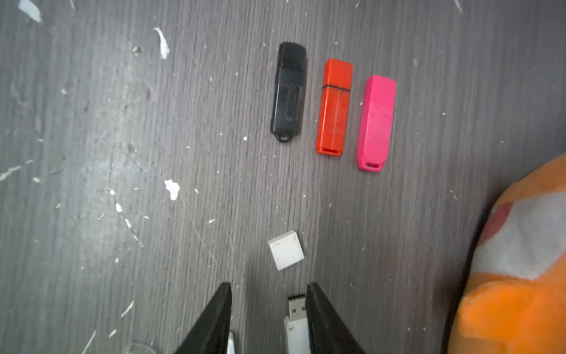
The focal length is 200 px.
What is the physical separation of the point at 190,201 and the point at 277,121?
0.216 feet

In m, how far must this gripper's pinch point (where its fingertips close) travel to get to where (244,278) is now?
0.03

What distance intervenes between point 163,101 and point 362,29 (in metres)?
0.14

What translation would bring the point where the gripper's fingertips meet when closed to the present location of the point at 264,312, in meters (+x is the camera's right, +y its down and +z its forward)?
(-0.006, 0.026, 0.027)

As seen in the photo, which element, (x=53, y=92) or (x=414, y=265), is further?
(x=414, y=265)

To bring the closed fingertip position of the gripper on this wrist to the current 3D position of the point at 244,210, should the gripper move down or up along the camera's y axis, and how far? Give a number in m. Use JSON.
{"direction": "up", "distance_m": 0.033}

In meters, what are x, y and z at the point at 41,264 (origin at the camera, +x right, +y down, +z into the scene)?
(-0.116, 0.040, 0.099)

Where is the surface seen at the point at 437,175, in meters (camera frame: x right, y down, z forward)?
(0.124, -0.002, 0.149)

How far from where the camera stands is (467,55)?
155mm

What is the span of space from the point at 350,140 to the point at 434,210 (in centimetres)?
8.5

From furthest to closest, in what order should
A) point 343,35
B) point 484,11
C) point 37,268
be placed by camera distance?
point 484,11, point 343,35, point 37,268

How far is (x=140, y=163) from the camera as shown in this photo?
0.355 ft

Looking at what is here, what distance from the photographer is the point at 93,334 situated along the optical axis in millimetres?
104

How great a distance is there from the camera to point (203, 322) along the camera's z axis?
69 millimetres

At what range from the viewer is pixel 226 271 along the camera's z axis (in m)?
0.12

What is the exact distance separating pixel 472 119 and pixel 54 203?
280 mm

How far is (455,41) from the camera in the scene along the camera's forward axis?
0.15 meters

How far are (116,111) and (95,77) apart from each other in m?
0.02

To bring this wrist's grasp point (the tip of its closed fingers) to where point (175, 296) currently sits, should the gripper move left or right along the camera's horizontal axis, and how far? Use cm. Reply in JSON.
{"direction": "left", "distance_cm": 5.5}

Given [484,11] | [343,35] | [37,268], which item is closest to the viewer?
[37,268]

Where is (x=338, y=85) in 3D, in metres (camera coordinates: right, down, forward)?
(0.041, -0.054, 0.124)

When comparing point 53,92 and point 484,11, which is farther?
point 484,11

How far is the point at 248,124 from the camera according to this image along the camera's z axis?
12.0 centimetres

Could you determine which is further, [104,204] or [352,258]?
[352,258]

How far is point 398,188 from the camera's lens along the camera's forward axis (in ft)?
0.47

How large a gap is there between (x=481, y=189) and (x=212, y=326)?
8.36 inches

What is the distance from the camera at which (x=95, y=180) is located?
4.09 inches
